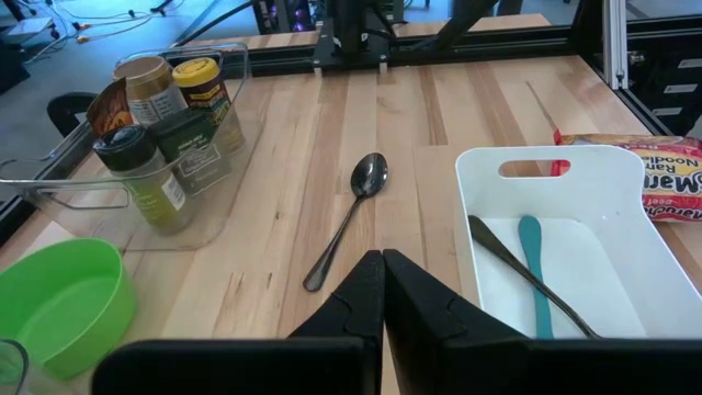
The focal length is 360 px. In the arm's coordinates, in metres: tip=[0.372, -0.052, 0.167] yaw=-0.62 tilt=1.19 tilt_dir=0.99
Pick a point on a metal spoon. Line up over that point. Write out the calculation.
Metal spoon: at (369, 176)
Going straight down, the gripper lands: below the picture
Gap right in the picture ≈ -0.010 m
Gap up in the picture ≈ 0.231 m
Picture right, in the arm's axes = (cos(yaw), sin(yaw)) = (cos(-0.62), sin(-0.62)) = (0.814, -0.581)
Picture up, in the arm's axes = (-sin(yaw), cos(yaw)) = (0.581, 0.814)
Move = gap right × picture right + gap up × picture up = -0.010 × (0.814, -0.581) + 0.231 × (0.581, 0.814) = (0.126, 0.194) m
Target = tip + move = (0.372, -0.052) + (0.126, 0.194) = (0.498, 0.142) m
Distance to move = √(0.126² + 0.194²) = 0.231 m
Lined up before moving (within 0.02 m)? 0.231 ≥ 0.02, so no
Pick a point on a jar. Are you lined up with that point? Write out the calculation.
Jar: at (125, 148)
Going straight down, the gripper lands: below the picture
Gap right in the picture ≈ -0.212 m
Gap up in the picture ≈ 0.184 m
Picture right, in the arm's axes = (cos(yaw), sin(yaw)) = (cos(-0.62), sin(-0.62)) = (0.814, -0.581)
Picture up, in the arm's axes = (-sin(yaw), cos(yaw)) = (0.581, 0.814)
Move = gap right × picture right + gap up × picture up = -0.212 × (0.814, -0.581) + 0.184 × (0.581, 0.814) = (-0.066, 0.273) m
Target = tip + move = (0.372, -0.052) + (-0.066, 0.273) = (0.306, 0.221) m
Distance to move = √((-0.066)² + 0.273²) = 0.281 m
Lined up (within 0.02 m)? 0.281 ≥ 0.02, so no
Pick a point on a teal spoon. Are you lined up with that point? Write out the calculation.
Teal spoon: at (530, 228)
Going straight down, the gripper lands: below the picture
Gap right in the picture ≈ 0.134 m
Gap up in the picture ≈ 0.156 m
Picture right, in the arm's axes = (cos(yaw), sin(yaw)) = (cos(-0.62), sin(-0.62)) = (0.814, -0.581)
Picture up, in the arm's axes = (-sin(yaw), cos(yaw)) = (0.581, 0.814)
Move = gap right × picture right + gap up × picture up = 0.134 × (0.814, -0.581) + 0.156 × (0.581, 0.814) = (0.200, 0.049) m
Target = tip + move = (0.372, -0.052) + (0.200, 0.049) = (0.572, -0.003) m
Distance to move = √(0.200² + 0.049²) = 0.206 m
Lined up (within 0.02 m)? 0.206 ≥ 0.02, so no
